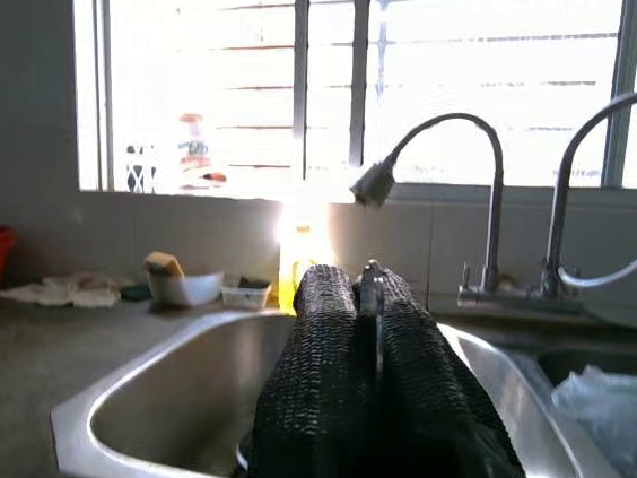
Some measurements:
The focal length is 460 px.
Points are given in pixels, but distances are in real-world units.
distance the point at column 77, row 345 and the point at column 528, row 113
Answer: 83.5 cm.
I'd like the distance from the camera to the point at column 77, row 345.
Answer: 60.1 cm.
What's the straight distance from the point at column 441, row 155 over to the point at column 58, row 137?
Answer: 78.0 cm.
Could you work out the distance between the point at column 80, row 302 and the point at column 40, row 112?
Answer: 43.4 cm.
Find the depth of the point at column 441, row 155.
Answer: 88.0 cm.
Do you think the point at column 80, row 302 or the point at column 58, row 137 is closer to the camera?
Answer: The point at column 80, row 302.
